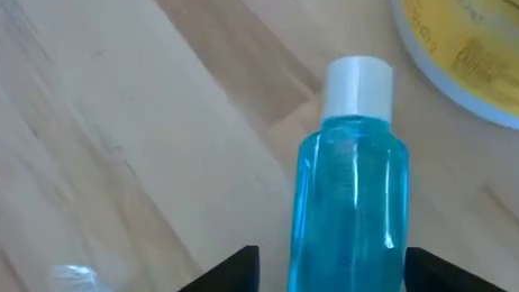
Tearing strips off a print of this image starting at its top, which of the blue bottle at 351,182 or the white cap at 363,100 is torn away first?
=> The white cap.
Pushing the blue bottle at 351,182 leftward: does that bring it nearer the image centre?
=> Yes.
